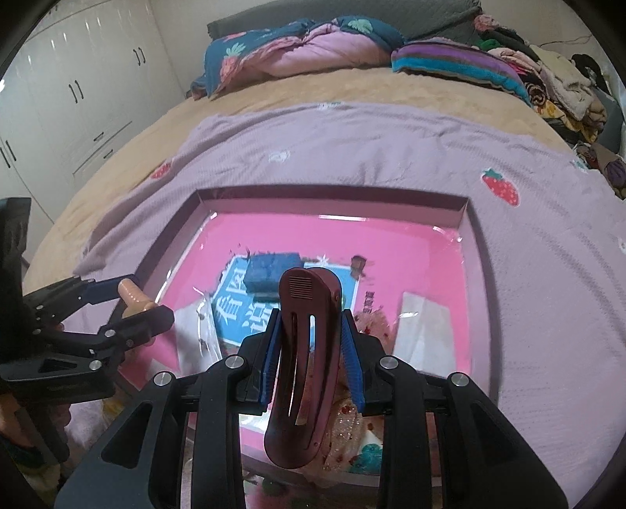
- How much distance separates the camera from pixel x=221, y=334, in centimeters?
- ~18 centimeters
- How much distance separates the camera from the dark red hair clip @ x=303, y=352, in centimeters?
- ~11 centimeters
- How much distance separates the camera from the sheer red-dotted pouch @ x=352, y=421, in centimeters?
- ~11 centimeters
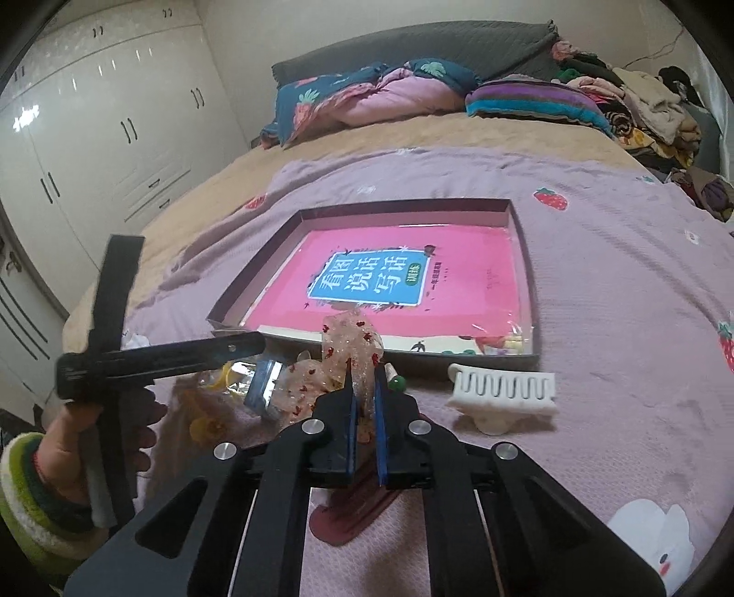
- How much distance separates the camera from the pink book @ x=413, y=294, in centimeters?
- ~27 centimeters
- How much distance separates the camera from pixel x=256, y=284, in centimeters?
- ~33 centimeters
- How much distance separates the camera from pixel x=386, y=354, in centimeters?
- ~19 centimeters
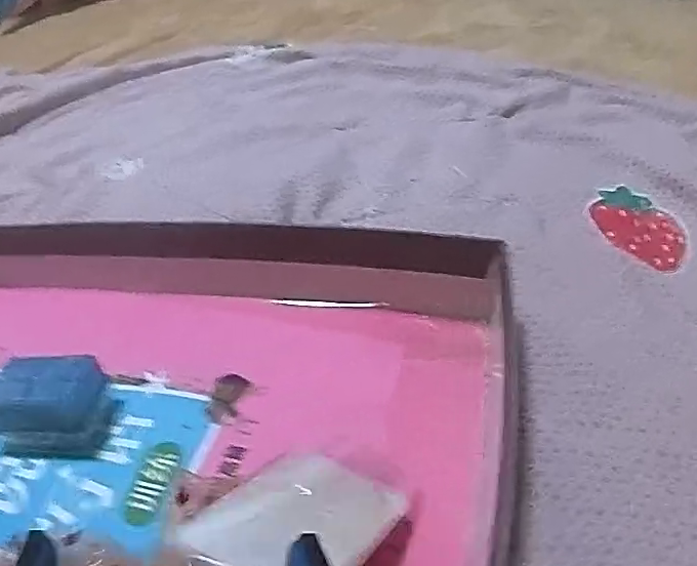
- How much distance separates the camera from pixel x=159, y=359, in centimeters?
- ~25 centimeters
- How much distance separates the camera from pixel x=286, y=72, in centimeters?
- ~50 centimeters
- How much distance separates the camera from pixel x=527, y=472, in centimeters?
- ~20 centimeters
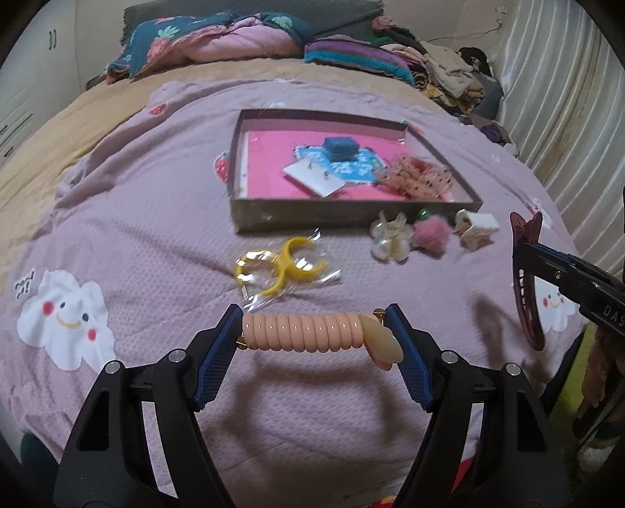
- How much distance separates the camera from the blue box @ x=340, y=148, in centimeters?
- ~30 centimeters
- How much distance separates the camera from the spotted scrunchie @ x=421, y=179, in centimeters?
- ~28 centimeters
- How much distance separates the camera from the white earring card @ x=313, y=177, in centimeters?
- ~26 centimeters
